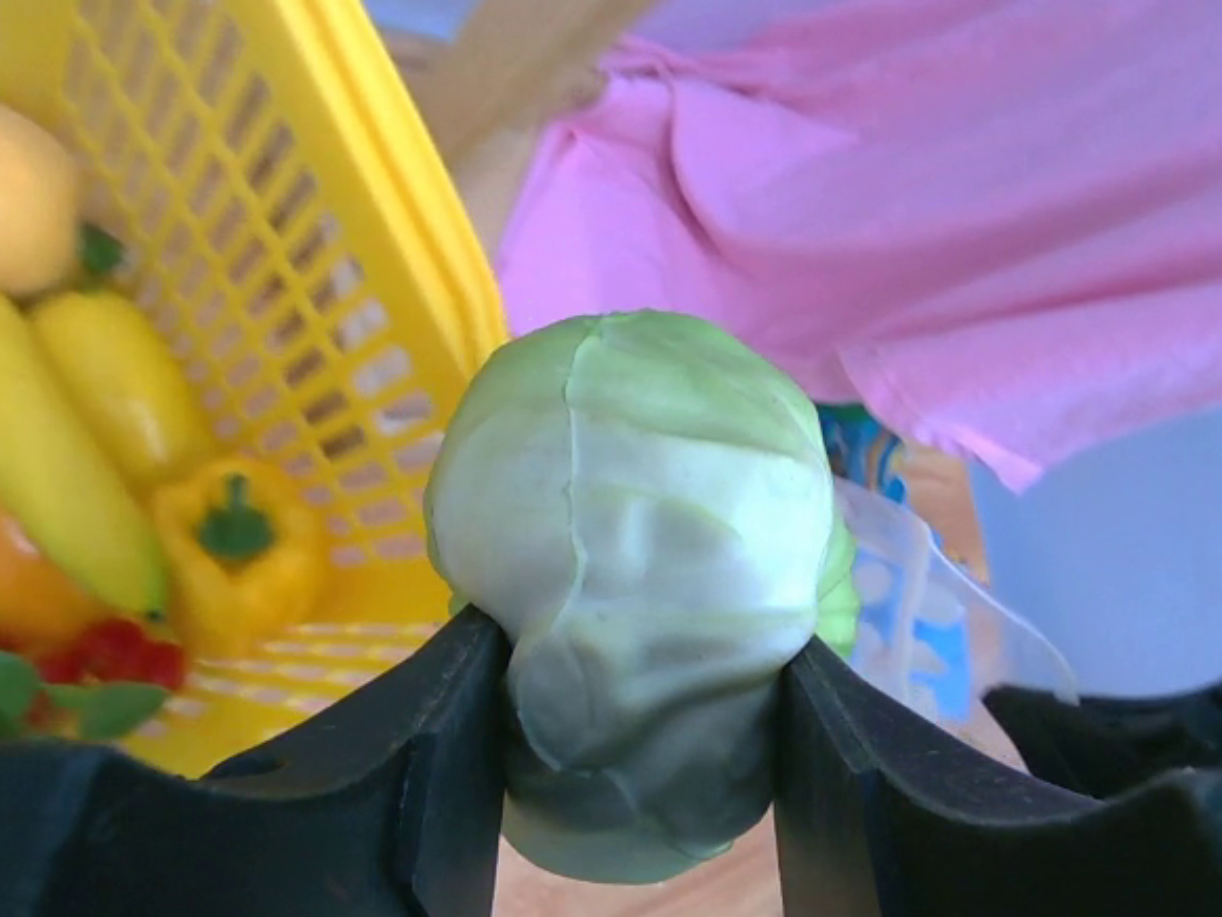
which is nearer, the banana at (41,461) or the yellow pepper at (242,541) the banana
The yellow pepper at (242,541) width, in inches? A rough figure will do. 2 in
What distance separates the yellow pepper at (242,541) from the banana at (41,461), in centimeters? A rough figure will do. 7 cm
